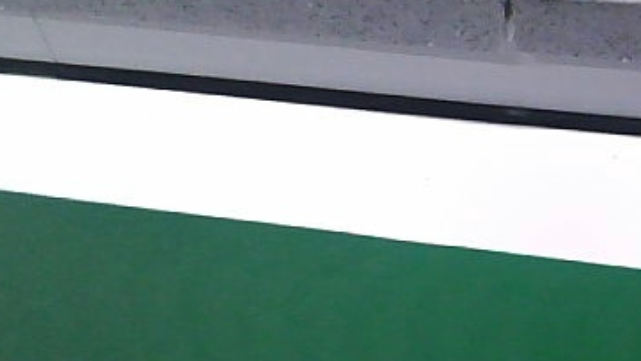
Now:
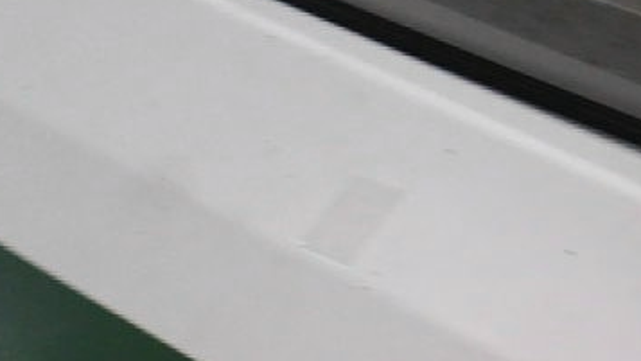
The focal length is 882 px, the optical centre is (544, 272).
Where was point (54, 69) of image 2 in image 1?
out of view
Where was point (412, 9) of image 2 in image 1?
[262, 59]
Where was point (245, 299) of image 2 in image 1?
hidden
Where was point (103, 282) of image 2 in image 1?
hidden
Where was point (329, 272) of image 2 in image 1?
[237, 225]
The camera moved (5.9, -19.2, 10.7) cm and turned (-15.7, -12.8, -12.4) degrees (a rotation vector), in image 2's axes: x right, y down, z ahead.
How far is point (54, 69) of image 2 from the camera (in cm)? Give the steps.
In image 1: out of view, so can't triangulate
Depth by eye ≈ 48.8 cm
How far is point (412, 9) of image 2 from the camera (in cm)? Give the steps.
In image 1: (262, 59)
Lens distortion: small
With the camera's turn undone = (262, 59) rotated by (15.7, 12.8, 12.4) degrees = (530, -247)
Parallax in y = -247 − 9 = -256 px
Pixels from centre = -247 − 272 = -519 px
Depth = (focal length × move down − pixels from centre × move ahead) ÷ parallax = (882 × (-19.2) − (-519) × 10.7) ÷ (-256) = (-16934.4 − (-5553.3)) ÷ (-256) = -11381.1 ÷ (-256) = 44.5 cm
